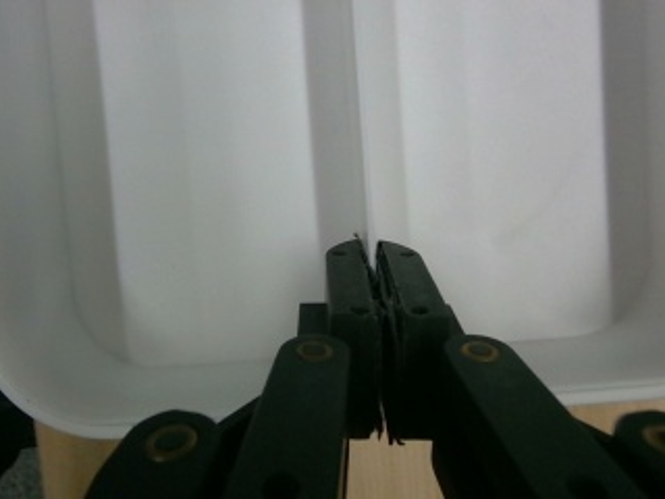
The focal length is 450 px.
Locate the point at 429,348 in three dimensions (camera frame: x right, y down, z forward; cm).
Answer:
(1.6, 1.7, 7.6)

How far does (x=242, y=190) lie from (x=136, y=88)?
2.26 inches

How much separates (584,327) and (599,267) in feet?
0.08

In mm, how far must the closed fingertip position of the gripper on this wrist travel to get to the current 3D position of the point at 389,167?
72

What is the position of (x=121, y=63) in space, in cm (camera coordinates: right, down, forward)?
(-8.2, -7.2, 17.4)

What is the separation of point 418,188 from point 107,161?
121mm

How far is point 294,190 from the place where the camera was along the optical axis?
6.89 inches

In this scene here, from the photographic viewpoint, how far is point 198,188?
175mm

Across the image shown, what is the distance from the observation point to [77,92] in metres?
0.17

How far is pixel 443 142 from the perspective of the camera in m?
0.17

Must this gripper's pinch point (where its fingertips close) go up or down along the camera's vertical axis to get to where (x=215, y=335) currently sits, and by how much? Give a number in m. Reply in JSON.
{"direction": "down", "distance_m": 0.026}

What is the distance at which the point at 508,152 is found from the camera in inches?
6.92

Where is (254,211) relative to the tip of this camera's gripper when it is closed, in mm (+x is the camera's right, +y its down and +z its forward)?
(-38, -21, 62)

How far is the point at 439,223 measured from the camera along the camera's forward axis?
174 mm

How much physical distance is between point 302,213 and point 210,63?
0.221 ft

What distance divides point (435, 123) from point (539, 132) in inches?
1.64

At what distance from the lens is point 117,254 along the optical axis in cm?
17.1

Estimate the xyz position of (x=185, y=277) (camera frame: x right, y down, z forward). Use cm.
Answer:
(-5.6, 1.1, 17.2)

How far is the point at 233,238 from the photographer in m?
0.17

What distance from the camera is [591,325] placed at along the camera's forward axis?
17.3 cm

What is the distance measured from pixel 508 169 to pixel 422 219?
0.04 meters

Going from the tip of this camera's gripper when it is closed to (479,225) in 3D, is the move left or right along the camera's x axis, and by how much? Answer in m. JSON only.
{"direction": "right", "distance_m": 0.048}
